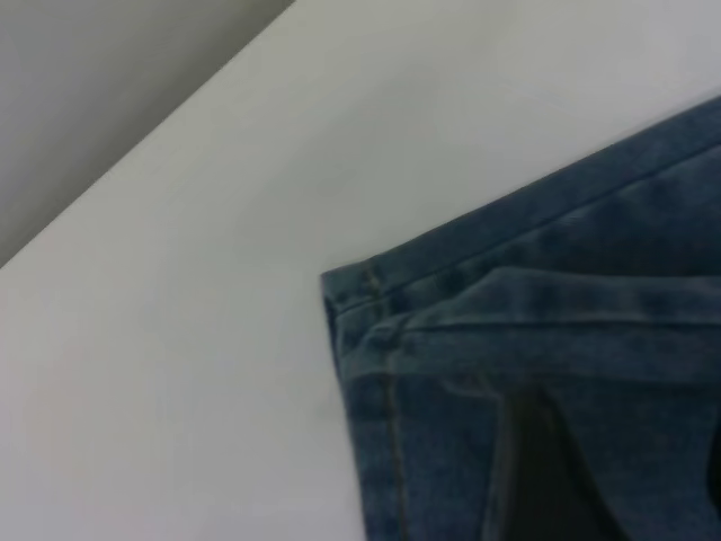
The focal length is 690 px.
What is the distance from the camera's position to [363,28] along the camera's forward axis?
23.6cm

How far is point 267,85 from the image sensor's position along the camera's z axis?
0.830 feet

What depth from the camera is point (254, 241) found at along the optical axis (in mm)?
254

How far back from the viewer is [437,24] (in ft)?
0.736

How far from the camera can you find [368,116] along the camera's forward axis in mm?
233

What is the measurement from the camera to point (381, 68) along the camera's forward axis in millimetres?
232

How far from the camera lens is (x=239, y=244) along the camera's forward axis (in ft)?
0.844

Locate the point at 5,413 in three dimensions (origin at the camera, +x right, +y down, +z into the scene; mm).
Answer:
(-162, 60, 311)

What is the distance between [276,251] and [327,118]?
0.166 feet

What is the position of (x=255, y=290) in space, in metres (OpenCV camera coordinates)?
(-0.042, 0.004, 0.253)

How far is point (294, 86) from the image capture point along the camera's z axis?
24.7 centimetres

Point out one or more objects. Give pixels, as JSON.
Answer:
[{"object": "leg hem", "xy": [372, 295]}]

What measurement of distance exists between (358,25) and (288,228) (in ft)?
0.241
